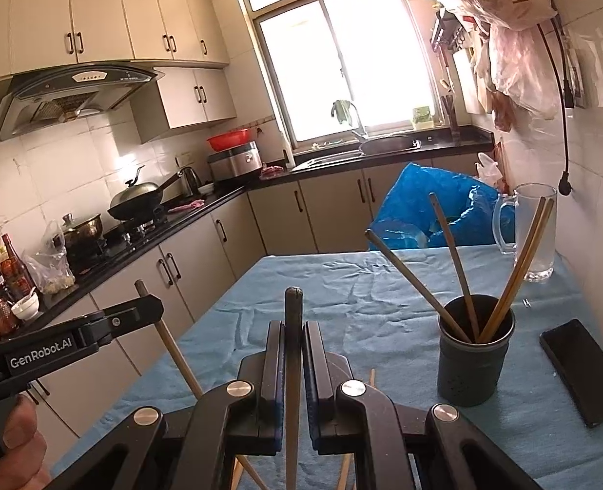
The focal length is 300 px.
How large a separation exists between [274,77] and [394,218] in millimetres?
1782

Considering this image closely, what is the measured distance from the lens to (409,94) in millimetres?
1770

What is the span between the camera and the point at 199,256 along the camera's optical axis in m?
1.401

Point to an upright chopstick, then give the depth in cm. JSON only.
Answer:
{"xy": [293, 441], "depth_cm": 11.9}

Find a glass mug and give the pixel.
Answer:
(545, 251)

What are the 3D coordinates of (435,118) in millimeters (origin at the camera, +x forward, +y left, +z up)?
(1747, -904, 849)

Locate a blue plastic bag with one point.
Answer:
(431, 202)

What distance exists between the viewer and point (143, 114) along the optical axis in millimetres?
1581

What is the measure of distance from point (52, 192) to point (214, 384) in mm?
1441

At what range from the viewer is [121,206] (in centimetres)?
126.2

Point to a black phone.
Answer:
(584, 378)

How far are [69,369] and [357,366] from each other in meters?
0.973

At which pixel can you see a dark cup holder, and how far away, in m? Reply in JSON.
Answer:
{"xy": [475, 368], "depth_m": 0.232}

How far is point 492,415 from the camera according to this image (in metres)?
0.232

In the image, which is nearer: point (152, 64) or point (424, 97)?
point (152, 64)

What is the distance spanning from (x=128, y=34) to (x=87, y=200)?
96.5 cm

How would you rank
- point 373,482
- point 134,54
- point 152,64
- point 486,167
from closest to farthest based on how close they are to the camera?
point 373,482 < point 486,167 < point 134,54 < point 152,64

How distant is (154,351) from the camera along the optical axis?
1.097 m

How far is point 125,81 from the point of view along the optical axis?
1090 millimetres

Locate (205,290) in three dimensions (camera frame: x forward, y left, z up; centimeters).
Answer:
(142.0, 47.4, -22.4)

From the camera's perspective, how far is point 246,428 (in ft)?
0.225

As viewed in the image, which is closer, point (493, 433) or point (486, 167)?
point (493, 433)
